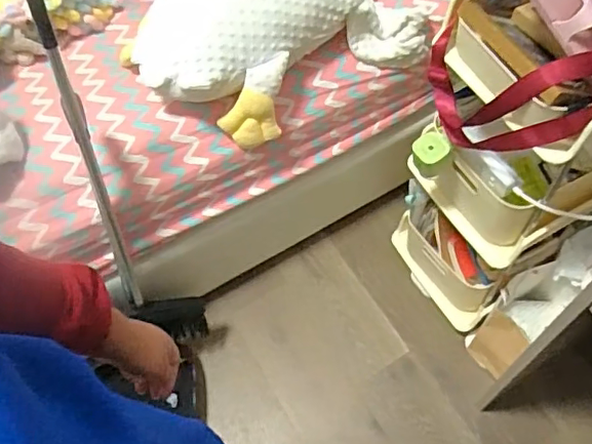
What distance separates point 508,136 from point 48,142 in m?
0.793

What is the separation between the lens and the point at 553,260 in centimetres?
119.4

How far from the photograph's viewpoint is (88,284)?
20.19 inches

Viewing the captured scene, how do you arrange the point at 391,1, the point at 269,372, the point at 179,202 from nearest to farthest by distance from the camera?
the point at 179,202 < the point at 391,1 < the point at 269,372

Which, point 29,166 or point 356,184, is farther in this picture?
point 356,184

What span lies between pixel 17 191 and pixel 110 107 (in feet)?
0.738

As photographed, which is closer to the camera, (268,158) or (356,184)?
(268,158)

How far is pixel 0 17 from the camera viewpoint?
1080 mm

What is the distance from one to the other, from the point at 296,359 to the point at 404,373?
248 mm

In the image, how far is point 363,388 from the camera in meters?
1.337

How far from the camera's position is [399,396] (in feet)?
4.349

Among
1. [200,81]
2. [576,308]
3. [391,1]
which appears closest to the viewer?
[576,308]

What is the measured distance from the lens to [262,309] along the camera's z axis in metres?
1.425

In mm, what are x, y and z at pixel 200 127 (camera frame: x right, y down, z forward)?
(-179, -181, 1084)

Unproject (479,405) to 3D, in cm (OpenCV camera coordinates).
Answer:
(39.5, 38.9, 128.6)

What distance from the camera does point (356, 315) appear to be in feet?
4.652

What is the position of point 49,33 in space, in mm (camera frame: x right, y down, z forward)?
(-332, -256, 765)

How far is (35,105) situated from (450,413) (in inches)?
42.32

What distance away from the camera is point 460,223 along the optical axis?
3.740 feet

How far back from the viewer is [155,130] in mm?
1068

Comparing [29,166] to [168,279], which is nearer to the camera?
[29,166]

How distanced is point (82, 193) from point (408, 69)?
68.8 cm

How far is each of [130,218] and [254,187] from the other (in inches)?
9.97
